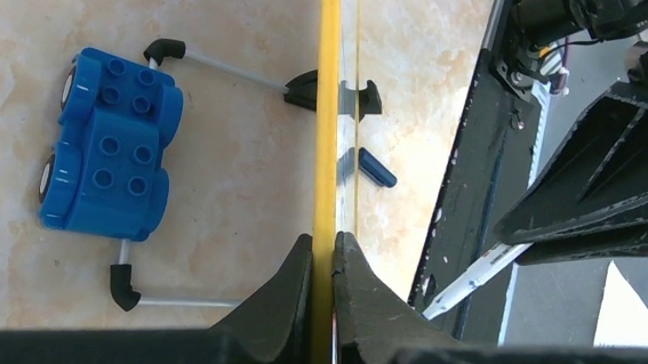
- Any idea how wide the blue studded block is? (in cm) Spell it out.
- five centimetres
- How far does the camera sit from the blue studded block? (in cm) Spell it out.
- twenty-three centimetres
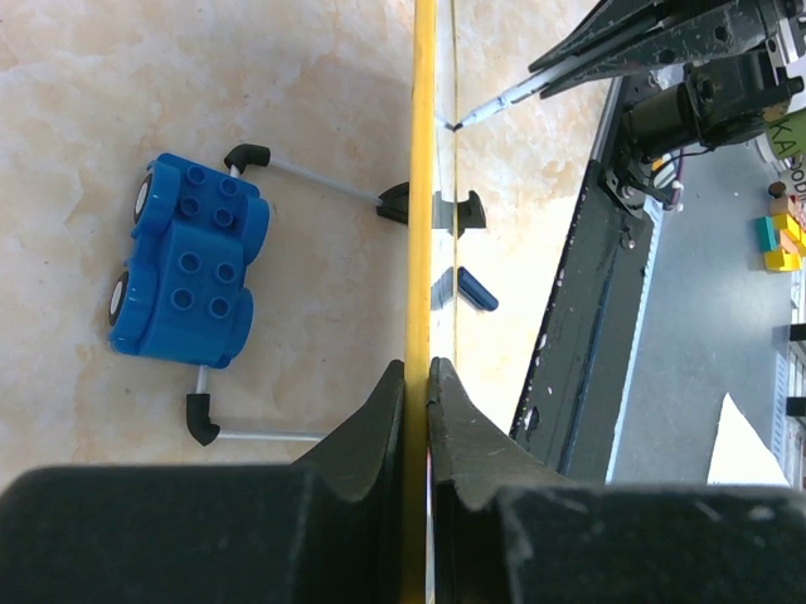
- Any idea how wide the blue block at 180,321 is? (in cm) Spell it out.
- five centimetres
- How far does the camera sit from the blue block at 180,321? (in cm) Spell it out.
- twenty-three centimetres
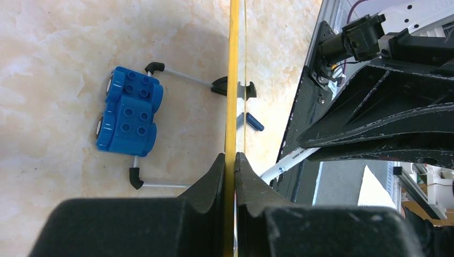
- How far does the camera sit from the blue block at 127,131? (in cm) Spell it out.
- twenty-three centimetres
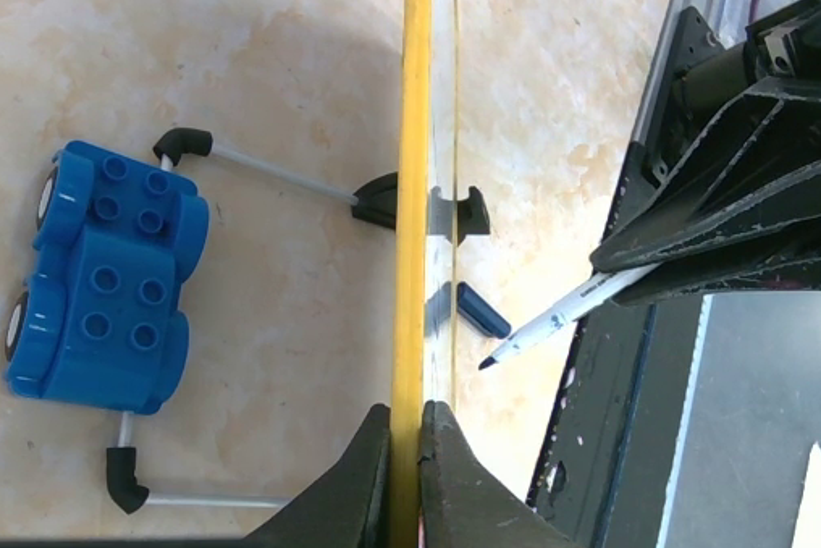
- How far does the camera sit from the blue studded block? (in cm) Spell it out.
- twenty-three centimetres
